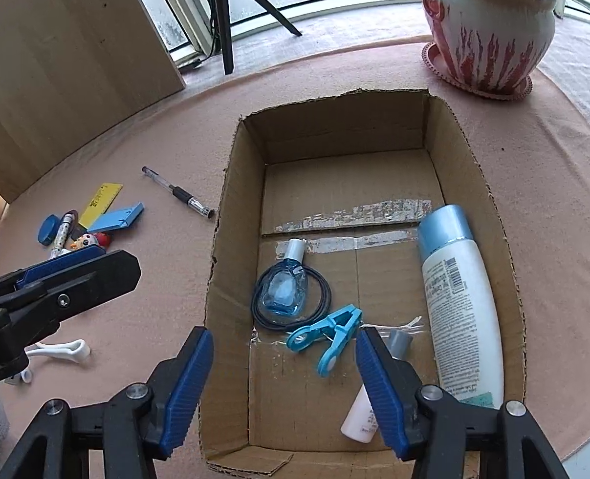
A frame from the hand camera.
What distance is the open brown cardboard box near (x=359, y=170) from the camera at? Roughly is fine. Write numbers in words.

Two hundred fifty-five millimetres.

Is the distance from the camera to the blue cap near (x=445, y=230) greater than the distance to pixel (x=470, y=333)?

Yep.

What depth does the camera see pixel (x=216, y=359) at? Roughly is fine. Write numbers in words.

One hundred sixty millimetres.

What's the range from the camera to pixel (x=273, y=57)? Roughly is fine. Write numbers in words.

Four hundred ten millimetres.

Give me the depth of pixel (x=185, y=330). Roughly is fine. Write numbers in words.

Two hundred thirty-one millimetres.

